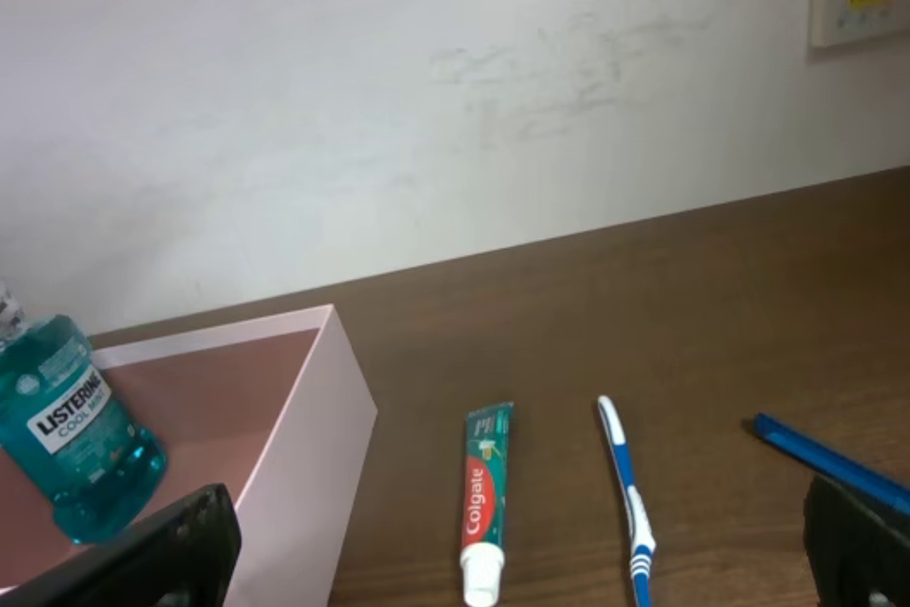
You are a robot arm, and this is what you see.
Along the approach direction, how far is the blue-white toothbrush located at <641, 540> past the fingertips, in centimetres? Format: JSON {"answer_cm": 12.1}
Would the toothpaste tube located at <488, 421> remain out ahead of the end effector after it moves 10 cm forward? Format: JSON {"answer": true}
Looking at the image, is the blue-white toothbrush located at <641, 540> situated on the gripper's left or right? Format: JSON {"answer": "right"}
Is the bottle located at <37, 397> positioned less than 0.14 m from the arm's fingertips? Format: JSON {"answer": false}
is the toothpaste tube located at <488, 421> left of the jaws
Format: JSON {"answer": true}
